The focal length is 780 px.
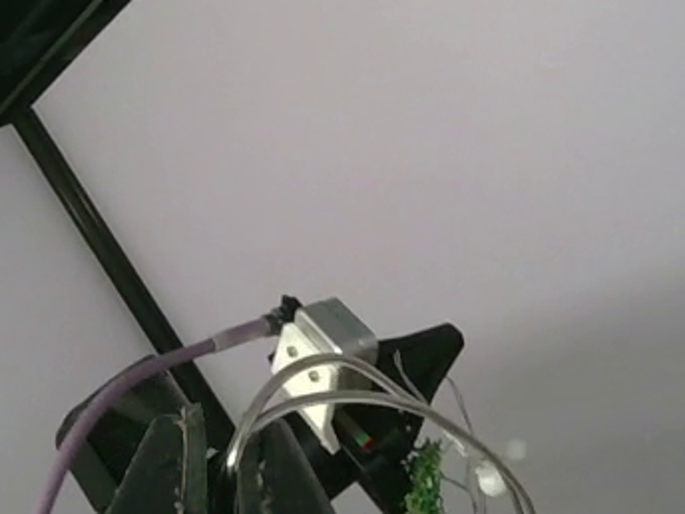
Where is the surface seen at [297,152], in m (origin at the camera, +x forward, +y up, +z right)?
(0.915, 0.124, -0.054)

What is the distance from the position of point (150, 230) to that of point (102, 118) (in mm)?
173

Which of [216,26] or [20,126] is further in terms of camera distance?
[20,126]

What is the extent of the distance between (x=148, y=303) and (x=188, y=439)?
1.110 metres

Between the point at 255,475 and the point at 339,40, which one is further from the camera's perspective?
the point at 339,40

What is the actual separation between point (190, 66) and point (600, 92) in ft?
1.568

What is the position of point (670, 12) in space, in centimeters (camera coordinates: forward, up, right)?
(67.2, 20.6, 27.3)

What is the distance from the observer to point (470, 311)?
2.951 ft

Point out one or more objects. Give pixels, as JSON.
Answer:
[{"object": "string", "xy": [486, 475]}]

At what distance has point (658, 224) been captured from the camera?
75.9cm

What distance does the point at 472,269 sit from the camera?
0.874 m

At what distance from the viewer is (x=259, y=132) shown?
3.048 feet

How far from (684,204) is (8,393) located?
2.656 feet

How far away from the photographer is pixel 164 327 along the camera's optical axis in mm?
1163

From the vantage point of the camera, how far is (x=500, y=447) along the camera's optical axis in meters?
0.964

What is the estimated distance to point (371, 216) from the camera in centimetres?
90.6

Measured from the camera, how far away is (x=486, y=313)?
891mm
